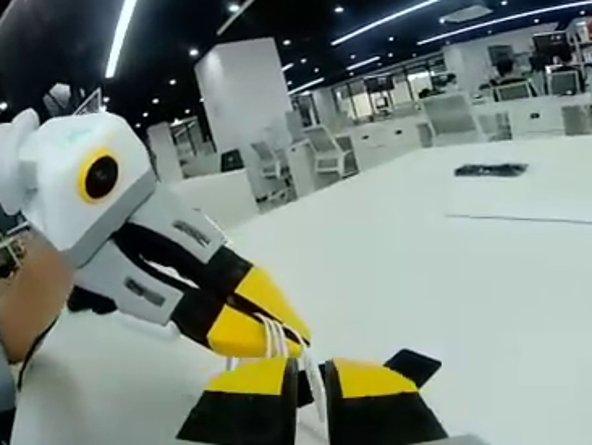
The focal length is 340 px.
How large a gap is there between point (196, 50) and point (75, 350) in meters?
5.795

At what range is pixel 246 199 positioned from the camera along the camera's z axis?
2.532 meters

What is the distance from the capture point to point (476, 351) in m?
0.178

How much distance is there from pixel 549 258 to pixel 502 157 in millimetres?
464

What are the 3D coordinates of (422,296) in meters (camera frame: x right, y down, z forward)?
(0.102, 0.061, 0.258)

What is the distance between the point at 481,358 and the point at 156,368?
0.253 metres

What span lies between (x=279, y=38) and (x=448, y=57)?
3.091 meters

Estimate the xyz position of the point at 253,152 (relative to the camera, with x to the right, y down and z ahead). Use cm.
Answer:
(-65.5, -105.4, 508.4)

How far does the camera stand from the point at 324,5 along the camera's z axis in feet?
14.702

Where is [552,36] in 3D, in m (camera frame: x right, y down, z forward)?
(3.527, -2.577, 3.191)

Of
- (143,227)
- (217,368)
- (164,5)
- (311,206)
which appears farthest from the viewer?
(164,5)

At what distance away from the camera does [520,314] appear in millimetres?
191

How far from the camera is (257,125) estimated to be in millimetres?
5142

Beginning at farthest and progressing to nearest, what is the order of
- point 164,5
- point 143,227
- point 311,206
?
point 164,5
point 311,206
point 143,227

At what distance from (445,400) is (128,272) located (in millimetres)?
177

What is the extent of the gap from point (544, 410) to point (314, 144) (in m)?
4.084

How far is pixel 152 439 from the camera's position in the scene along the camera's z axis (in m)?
0.176

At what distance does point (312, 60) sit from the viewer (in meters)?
5.851

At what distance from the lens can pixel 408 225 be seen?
1.367 feet

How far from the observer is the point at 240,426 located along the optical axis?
74mm

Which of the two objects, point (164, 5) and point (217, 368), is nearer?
point (217, 368)

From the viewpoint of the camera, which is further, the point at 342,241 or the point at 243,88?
the point at 243,88

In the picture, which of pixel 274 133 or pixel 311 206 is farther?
pixel 274 133
